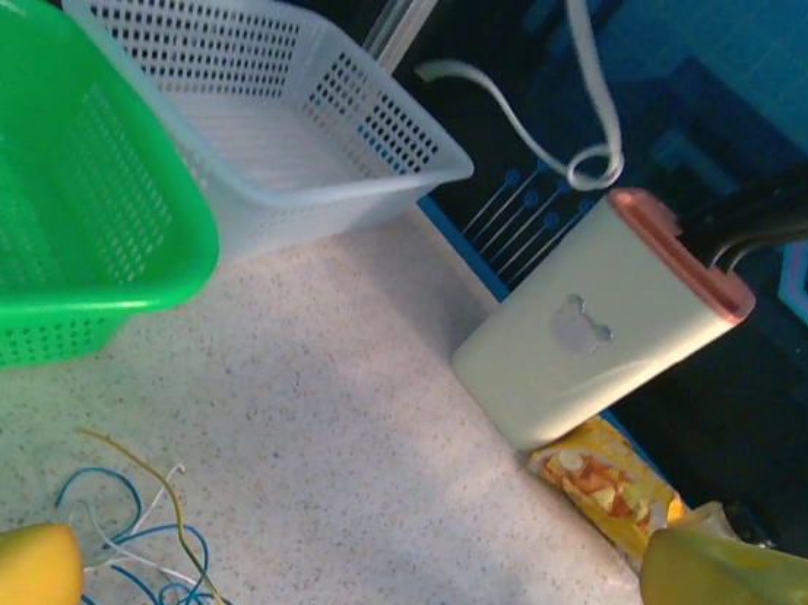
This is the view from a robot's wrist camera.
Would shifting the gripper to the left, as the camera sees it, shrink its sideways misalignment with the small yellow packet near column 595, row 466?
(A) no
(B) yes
A
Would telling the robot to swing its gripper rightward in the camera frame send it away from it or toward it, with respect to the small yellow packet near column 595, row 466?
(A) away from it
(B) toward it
B
